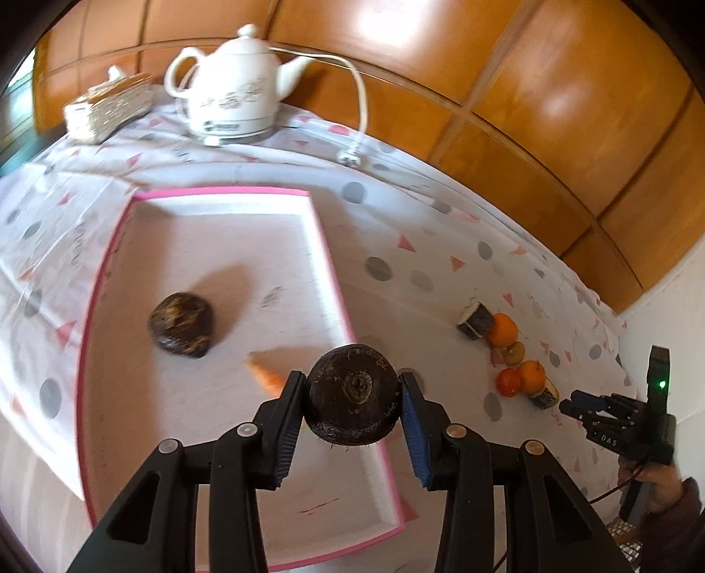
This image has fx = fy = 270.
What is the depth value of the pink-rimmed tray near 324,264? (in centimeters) Approximately 21.7 centimeters.
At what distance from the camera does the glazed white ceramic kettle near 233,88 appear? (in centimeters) About 25.2 centimeters from the camera.
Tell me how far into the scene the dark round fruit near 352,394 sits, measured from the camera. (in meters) 0.104 meters from the camera.
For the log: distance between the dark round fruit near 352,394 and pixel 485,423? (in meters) The distance is about 0.188 meters.
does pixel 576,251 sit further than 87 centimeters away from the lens No.
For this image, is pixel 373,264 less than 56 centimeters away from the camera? Yes.
